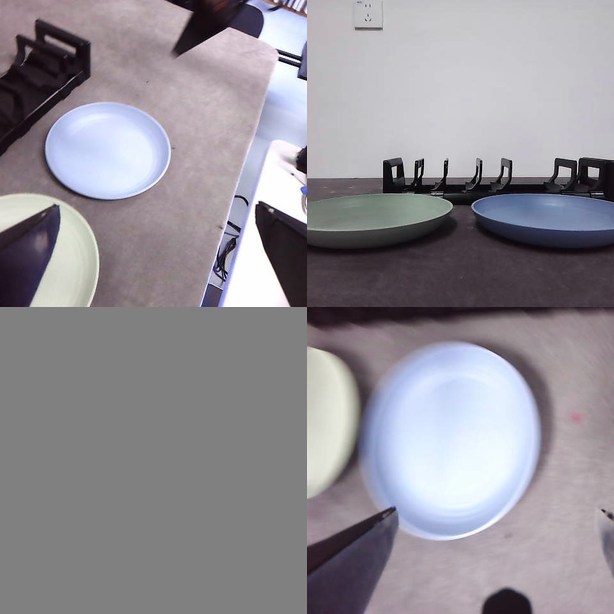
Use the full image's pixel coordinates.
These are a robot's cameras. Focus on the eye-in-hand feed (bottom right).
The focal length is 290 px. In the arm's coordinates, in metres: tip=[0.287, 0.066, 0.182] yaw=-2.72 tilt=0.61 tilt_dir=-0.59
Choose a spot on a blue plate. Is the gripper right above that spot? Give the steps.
Blue plate: at (450, 438)
Where the gripper would land: (562, 512)
Error right in the picture ≈ -0.122 m
Error up in the picture ≈ 0.079 m
Picture right, in the arm's axes = (cos(yaw), sin(yaw)) = (cos(-2.72), sin(-2.72)) = (-0.912, -0.409)
Picture up, in the arm's axes = (-sin(yaw), cos(yaw)) = (0.409, -0.912)
Move = error right × picture right + error up × picture up = -0.122 × (-0.912, -0.409) + 0.079 × (0.409, -0.912) = (0.144, -0.022) m
Goal = tip + move = (0.287, 0.066) + (0.144, -0.022) = (0.431, 0.044) m
Length of the move = √(0.144² + (-0.022)²) = 0.146 m
Lined up (within 0.02 m)? 0.146 ≥ 0.02, so no
